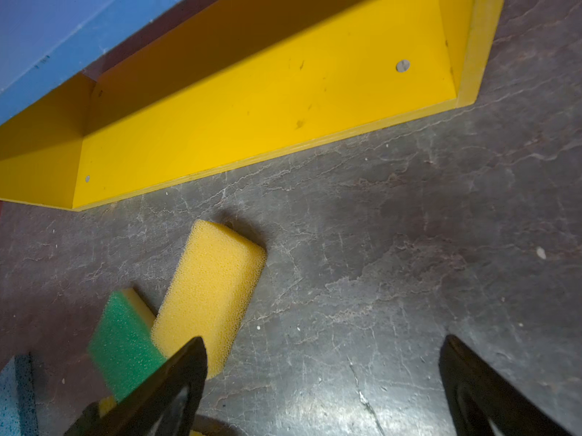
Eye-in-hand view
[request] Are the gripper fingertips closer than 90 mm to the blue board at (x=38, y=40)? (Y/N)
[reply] N
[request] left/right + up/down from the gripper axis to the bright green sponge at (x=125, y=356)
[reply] left: 190 mm / down: 135 mm
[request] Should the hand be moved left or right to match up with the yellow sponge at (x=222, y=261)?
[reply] left
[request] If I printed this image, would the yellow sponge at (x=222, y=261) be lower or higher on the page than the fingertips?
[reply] higher
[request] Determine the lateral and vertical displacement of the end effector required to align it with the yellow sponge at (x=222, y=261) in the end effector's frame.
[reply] left: 81 mm / down: 36 mm
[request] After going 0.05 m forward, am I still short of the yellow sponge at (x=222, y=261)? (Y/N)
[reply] Y
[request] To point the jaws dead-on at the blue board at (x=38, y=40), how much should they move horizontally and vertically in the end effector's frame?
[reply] left: 142 mm / up: 106 mm
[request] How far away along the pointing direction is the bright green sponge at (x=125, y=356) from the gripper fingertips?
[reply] about 92 mm
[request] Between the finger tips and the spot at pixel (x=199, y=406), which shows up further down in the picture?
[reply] the spot at pixel (x=199, y=406)
